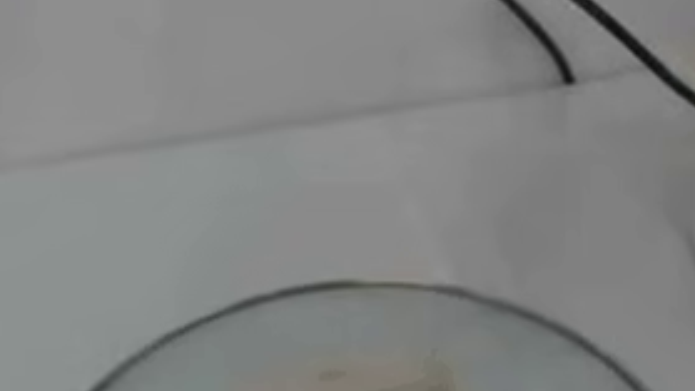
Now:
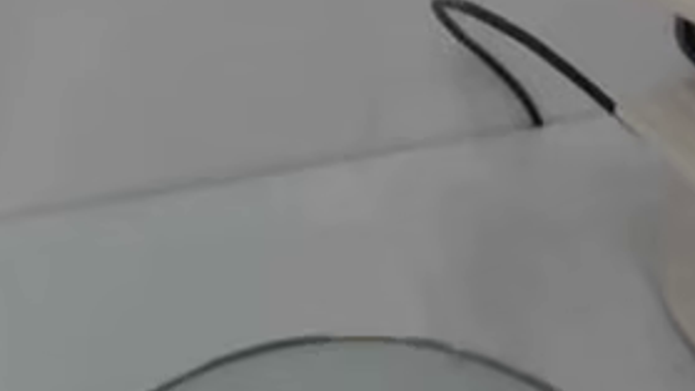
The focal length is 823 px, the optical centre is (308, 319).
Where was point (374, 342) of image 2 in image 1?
[399, 288]
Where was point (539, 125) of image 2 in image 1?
[570, 83]
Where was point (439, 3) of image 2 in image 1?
out of view
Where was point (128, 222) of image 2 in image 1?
[151, 170]
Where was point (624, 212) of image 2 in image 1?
[656, 168]
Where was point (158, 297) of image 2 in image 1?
[180, 242]
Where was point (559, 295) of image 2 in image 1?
[588, 246]
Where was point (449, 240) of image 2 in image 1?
[477, 191]
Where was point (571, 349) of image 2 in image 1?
[600, 300]
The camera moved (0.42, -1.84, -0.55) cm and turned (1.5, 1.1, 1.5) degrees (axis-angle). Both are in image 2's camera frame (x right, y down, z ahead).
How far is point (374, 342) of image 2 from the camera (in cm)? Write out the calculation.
Same point in image 1: (399, 288)
Lens distortion: small
Corrected for the turn = (399, 288) rotated by (-1.5, -1.1, -1.5) degrees = (382, 307)
Shift in y = 307 - 342 = -35 px
Pixels from centre = 307 - 319 = -12 px
Depth = (focal length · move down - pixels from centre · move ahead) / shift = (823 · (-1.84) - (-12) · (-0.55)) / (-35) = (-1514.32 - 6.6) / (-35) = -1520.92 / (-35) = 43.5 cm
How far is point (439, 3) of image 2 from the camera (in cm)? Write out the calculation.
Same point in image 1: out of view, so can't triangulate
Estimated depth ≈ 50.7 cm
